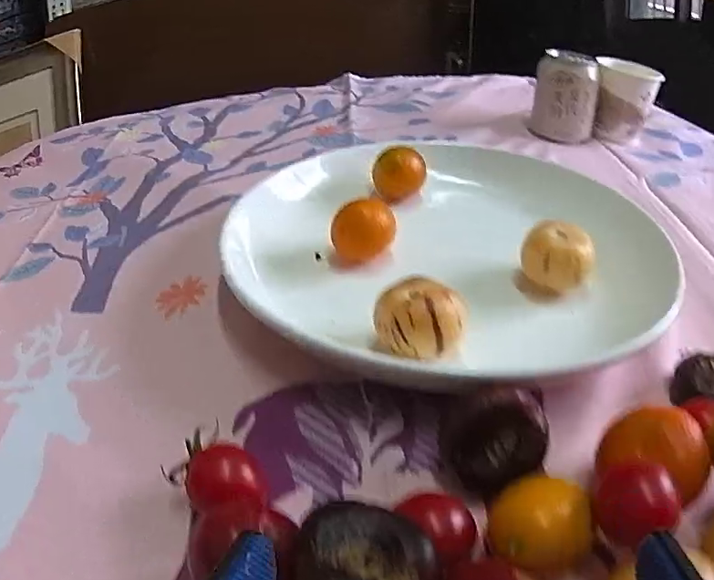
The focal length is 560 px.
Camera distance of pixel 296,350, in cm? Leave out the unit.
27.2
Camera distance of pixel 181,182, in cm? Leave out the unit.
45.1
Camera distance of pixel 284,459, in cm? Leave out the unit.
22.2
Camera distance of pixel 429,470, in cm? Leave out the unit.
21.1
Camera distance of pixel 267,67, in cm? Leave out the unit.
118.4
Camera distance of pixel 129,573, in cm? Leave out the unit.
17.7
